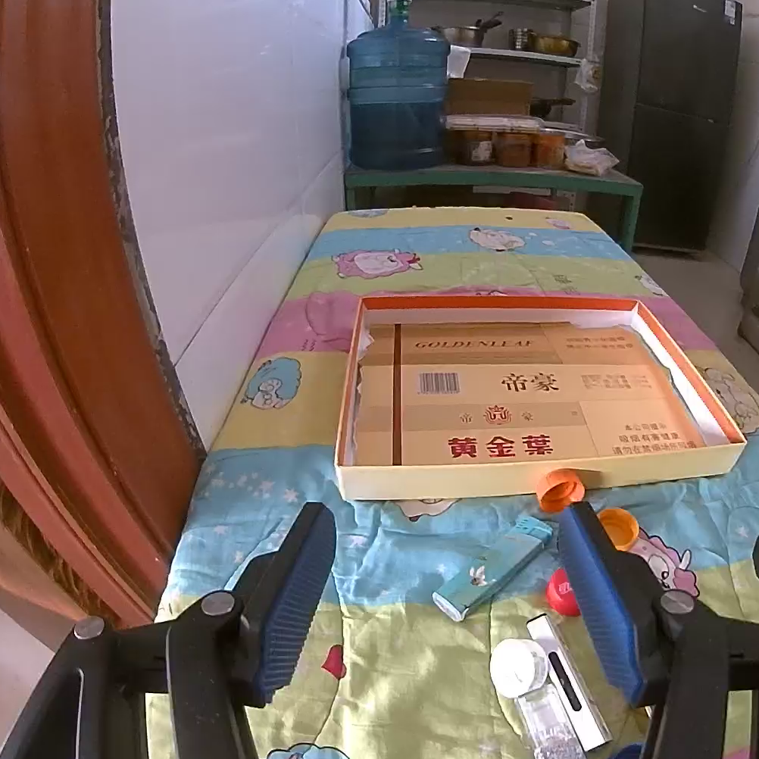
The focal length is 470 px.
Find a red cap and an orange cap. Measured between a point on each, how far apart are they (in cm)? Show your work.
Red cap: at (557, 597), depth ≈ 23.3 cm
Orange cap: at (561, 488), depth ≈ 29.7 cm
Difference in the image plane ≈ 5.1 cm
Depth difference = 29.7 − 23.3 = 6.4 cm
Distance = √(difference in the image plane² + depth difference²) = √(5.1² + 6.4²) = 8.2 cm
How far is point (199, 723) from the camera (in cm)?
4.7
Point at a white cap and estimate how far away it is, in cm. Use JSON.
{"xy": [520, 662], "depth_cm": 19.4}
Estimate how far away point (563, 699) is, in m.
0.18
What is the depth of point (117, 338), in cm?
21.4
